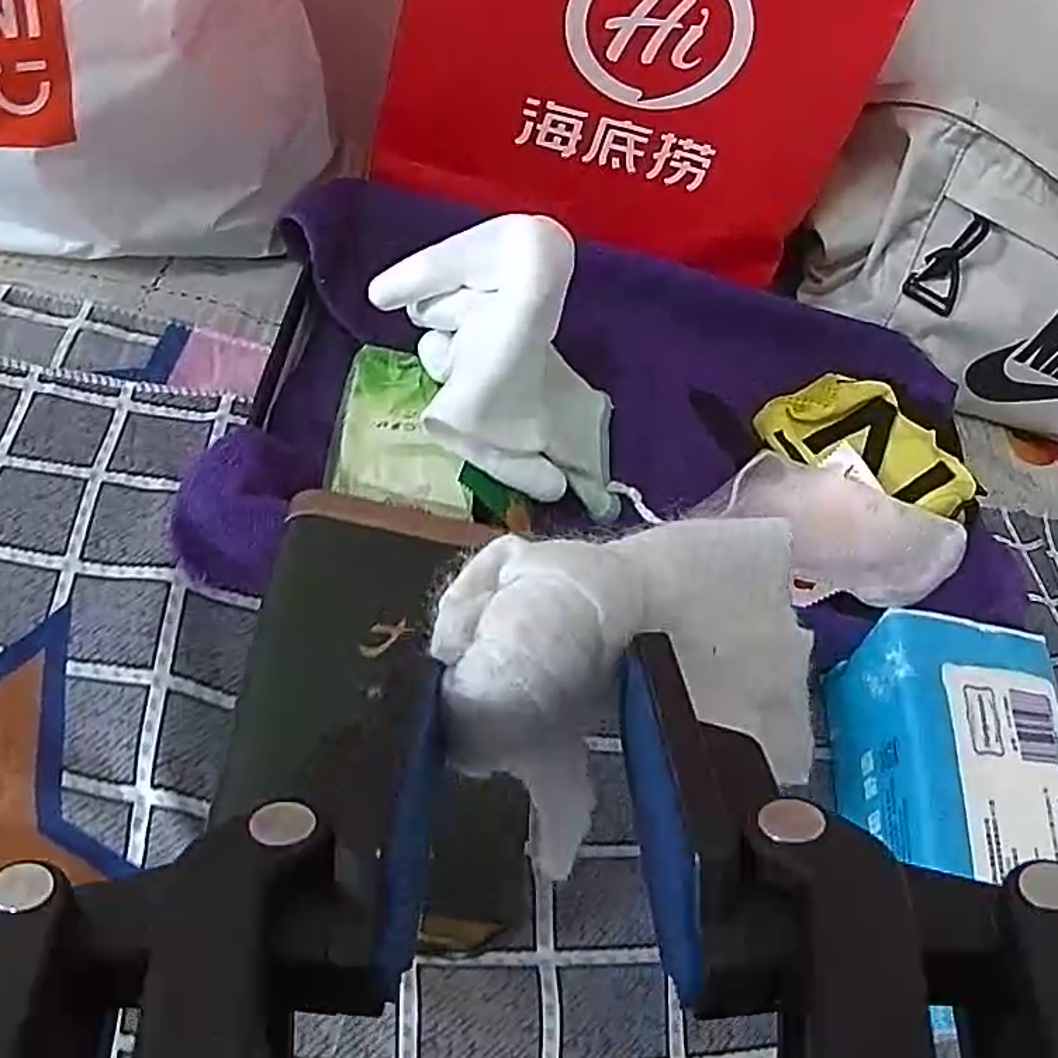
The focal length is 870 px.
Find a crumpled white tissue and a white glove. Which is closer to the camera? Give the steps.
Crumpled white tissue: at (602, 632), depth ~ 11.8 cm
White glove: at (504, 336), depth ~ 29.7 cm
Comparison: 11.8 < 29.7
Closer: crumpled white tissue
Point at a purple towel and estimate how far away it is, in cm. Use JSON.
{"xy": [687, 336], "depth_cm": 44.9}
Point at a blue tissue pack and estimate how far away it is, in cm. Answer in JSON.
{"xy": [954, 730], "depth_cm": 26.4}
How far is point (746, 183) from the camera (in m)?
0.415
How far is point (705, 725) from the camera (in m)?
0.096
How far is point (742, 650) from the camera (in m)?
0.141
